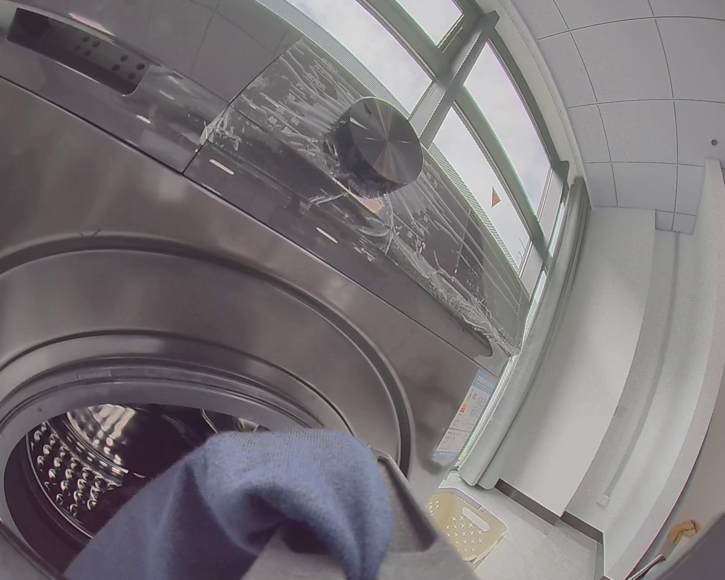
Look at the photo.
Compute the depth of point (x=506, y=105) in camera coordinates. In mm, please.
1437

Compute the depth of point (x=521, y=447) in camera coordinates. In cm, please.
173.6

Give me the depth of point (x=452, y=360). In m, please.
0.244

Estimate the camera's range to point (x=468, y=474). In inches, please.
65.2

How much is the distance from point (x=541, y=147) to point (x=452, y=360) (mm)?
2437

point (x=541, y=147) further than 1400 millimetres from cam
Yes

